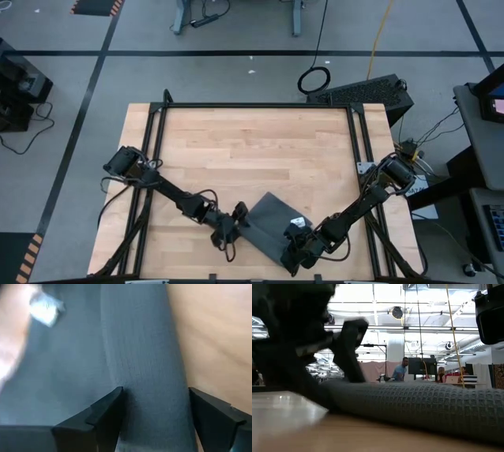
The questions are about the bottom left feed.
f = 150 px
Query: Shift needed to aim at the towel @ (154, 420), excluding any forward motion?
Result: 0.1 inches to the left / 0.6 inches down.
Query: Shift needed to aim at the roll @ (147, 377), excluding any forward motion?
Result: 0.3 inches to the left / 0.4 inches up.
Query: How far is it, along the gripper's heading, from the fingertips to the roll @ (147, 377)?
Result: Around 0.4 inches.
